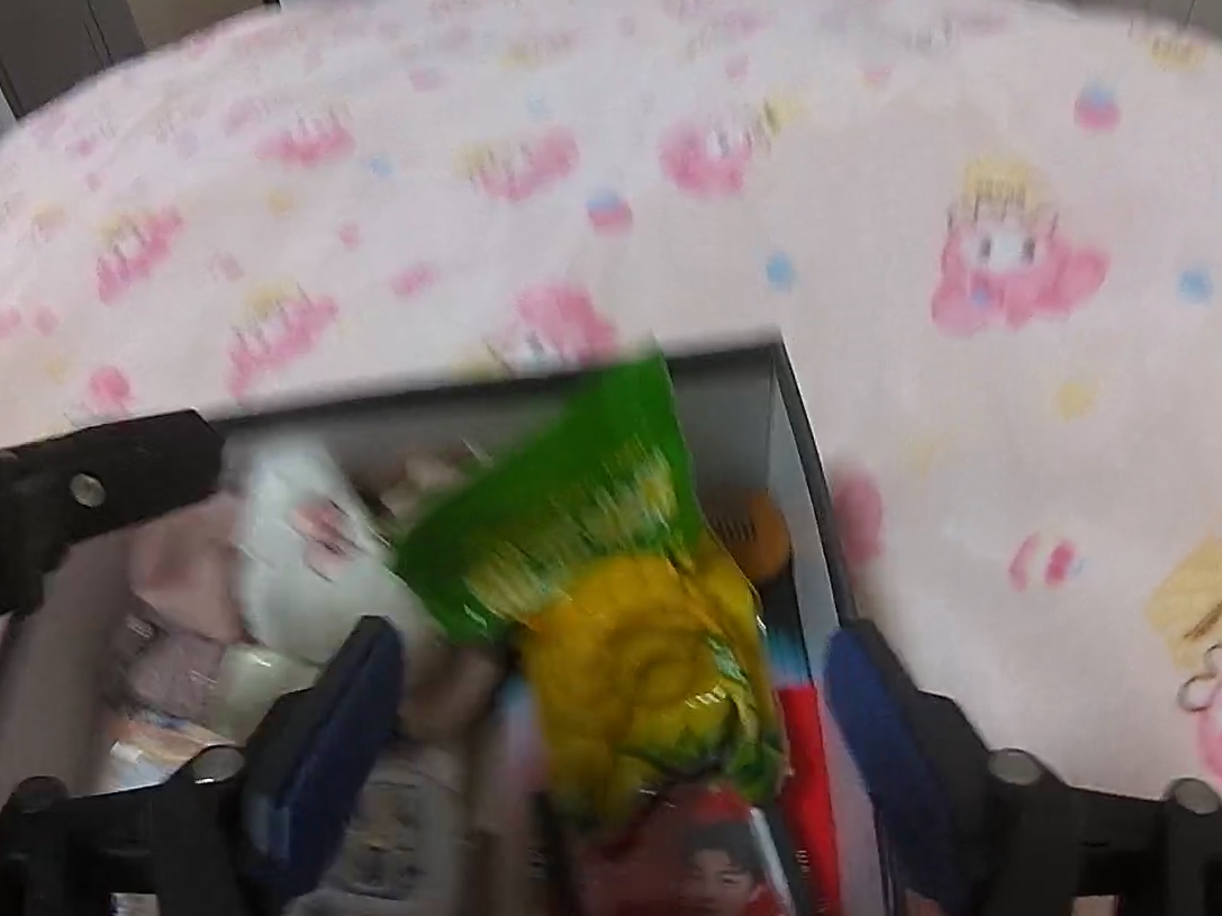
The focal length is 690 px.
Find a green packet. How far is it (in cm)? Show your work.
Position in the image: (603, 501)
Opposite edges: (396, 570), (686, 445)
Size in pixels = sqrt((686 - 396)**2 + (570 - 445)**2) = 316 px
Physical size ~ 9.9 cm
Depth = focal length * physical size / size in pixels = 690 * 9.9 / 316 = 21.6 cm
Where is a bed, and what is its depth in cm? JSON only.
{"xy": [1007, 85], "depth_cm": 29.4}
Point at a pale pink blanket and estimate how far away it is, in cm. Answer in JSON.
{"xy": [1007, 411], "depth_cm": 24.2}
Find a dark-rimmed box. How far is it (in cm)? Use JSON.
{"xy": [799, 434], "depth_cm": 20.3}
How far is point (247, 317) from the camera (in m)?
0.419
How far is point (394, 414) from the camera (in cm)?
24.0
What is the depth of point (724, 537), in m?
0.249
